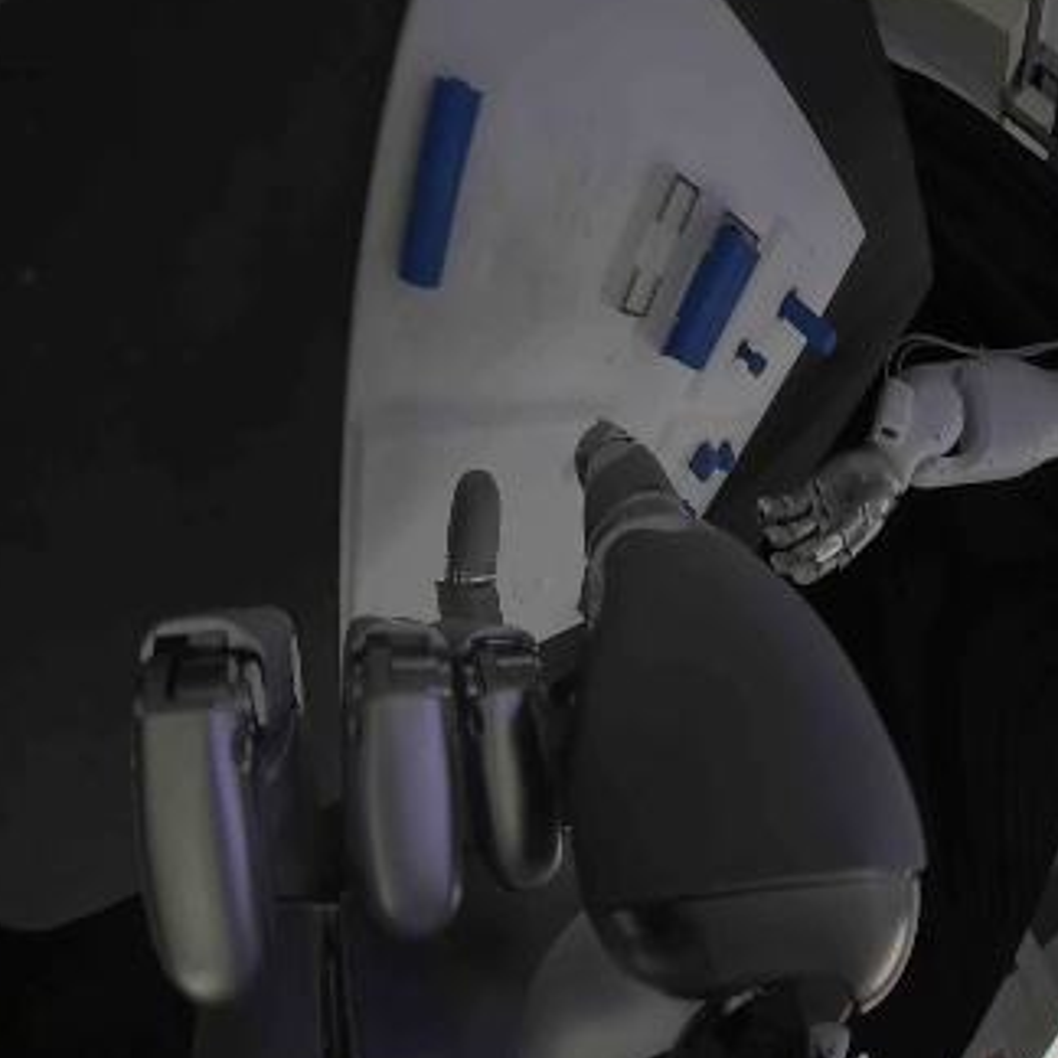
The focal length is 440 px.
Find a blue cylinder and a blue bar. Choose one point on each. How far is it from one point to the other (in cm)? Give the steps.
Blue cylinder: pixel (452, 119), depth ≈ 9.3 cm
Blue bar: pixel (723, 269), depth ≈ 18.4 cm
Gap in the image plane ≈ 10.8 cm
Depth gap = 18.4 - 9.3 = 9.1 cm
Distance = √(gap in the image plane² + depth gap²) = √(10.8² + 9.1²) = 14.1 cm
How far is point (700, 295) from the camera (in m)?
0.193
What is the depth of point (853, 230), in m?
0.282
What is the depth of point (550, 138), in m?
0.127
